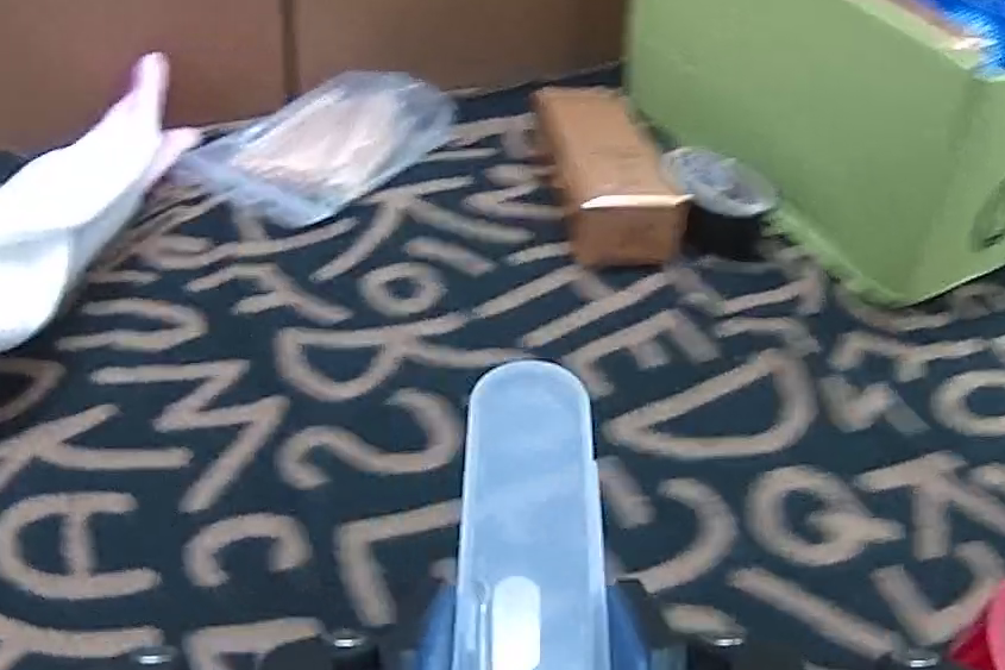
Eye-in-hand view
- Does the copper-brown box located at (610, 174) stay within the width that fits between gripper fingers opened to 20 mm?
= no
- Measured from the camera's view, what's the offset of the copper-brown box located at (610, 174) from the small black tape roll located at (723, 198) in left/right, up/down and forward/back? (in millimeters) Count left and down and forward as positive.
= [+38, -5, -8]
